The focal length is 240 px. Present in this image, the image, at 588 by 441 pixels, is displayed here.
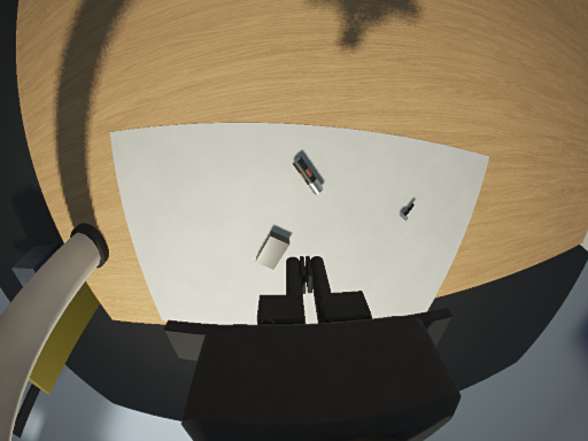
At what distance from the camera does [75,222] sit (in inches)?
12.80

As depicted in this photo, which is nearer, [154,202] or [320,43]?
[320,43]

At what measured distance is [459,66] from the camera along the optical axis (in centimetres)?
23.3

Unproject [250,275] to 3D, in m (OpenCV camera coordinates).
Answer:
(-0.070, 0.088, 0.383)

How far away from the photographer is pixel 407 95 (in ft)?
0.85

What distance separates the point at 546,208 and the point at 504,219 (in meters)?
0.17

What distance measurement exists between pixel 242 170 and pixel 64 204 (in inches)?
14.10

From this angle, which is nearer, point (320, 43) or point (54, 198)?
point (320, 43)

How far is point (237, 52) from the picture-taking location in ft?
0.76

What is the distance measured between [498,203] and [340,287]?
0.34 m

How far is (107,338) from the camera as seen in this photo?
5.883 ft

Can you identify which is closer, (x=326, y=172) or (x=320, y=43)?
(x=320, y=43)

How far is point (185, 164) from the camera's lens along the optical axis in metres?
0.29

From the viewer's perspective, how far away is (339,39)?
22.7 cm

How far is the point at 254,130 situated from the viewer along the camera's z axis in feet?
0.91

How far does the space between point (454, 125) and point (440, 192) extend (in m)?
0.10

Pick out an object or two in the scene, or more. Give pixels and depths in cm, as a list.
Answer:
- battery (308, 176): 29.4 cm
- block (272, 250): 34.3 cm

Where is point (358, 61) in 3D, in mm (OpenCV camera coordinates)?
(77, -189, 240)
